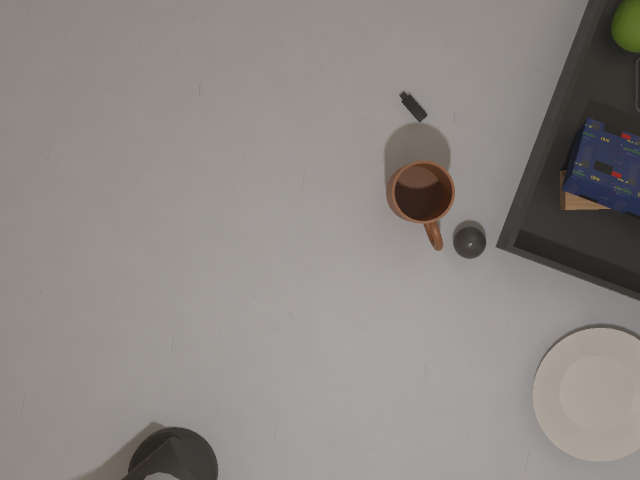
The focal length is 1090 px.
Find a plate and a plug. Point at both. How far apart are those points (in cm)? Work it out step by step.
Plate: pixel (591, 394), depth ≈ 134.2 cm
Plug: pixel (413, 106), depth ≈ 132.6 cm
Difference across the image ≈ 41.5 cm
Depth difference = 134.2 − 132.6 = 1.6 cm
Total distance = √(difference across the image² + depth difference²) = √(41.5² + 1.6²) = 41.5 cm
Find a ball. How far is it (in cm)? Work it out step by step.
Location: (469, 242)
Opposite edges: (453, 242), (485, 242)
Size in pixels = 485 − 453 = 32 px
Actual size ≈ 3.8 cm
Distance from the camera = focal length × actual size ÷ size in pixels = 1090 × 3.8 ÷ 32 = 129.4 cm
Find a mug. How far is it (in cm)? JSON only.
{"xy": [422, 196], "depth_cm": 133.4}
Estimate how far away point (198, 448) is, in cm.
131.4
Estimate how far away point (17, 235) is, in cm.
134.0
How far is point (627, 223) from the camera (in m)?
1.34
